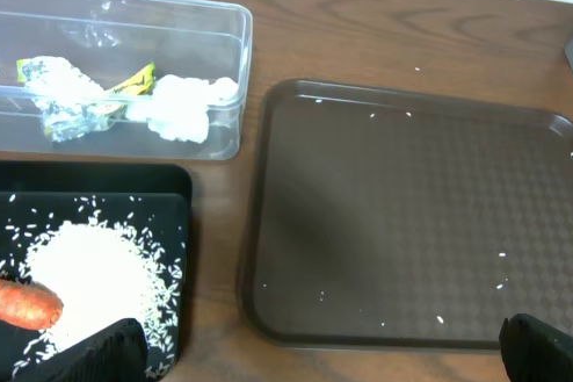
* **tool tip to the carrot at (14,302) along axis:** 15 centimetres
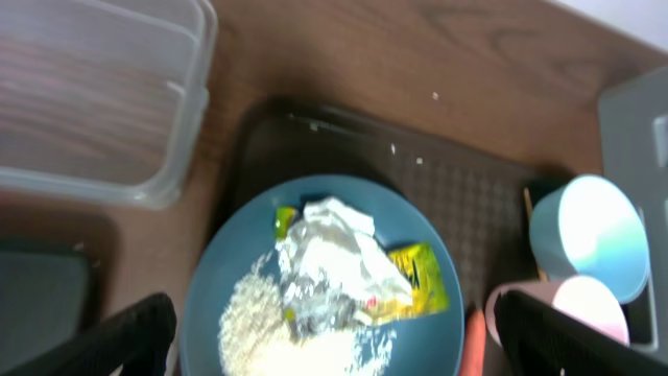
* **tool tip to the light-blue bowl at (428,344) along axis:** 12 centimetres
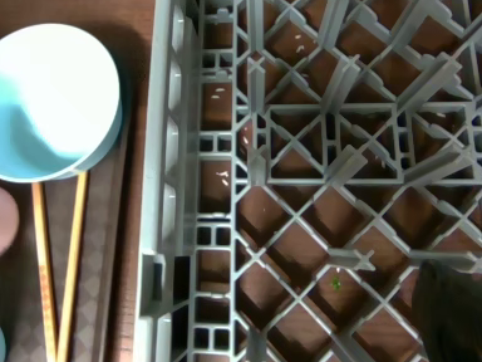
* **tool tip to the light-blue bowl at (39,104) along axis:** 24 centimetres
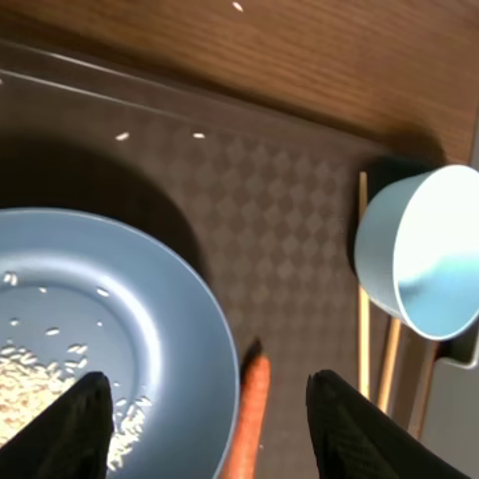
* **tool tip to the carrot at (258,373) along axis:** 14 centimetres
